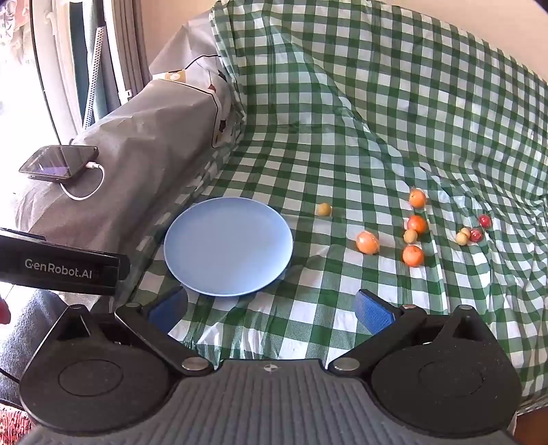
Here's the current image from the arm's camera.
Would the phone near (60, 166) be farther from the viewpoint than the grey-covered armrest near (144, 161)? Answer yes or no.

No.

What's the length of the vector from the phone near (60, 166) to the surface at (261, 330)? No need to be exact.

37 centimeters.

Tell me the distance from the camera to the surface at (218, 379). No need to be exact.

5 centimeters.

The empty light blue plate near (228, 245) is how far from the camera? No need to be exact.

40 centimeters.

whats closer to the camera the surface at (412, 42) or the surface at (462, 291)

The surface at (462, 291).

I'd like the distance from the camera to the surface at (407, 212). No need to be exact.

48 centimeters.

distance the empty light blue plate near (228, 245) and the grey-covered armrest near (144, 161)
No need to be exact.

20 centimeters.

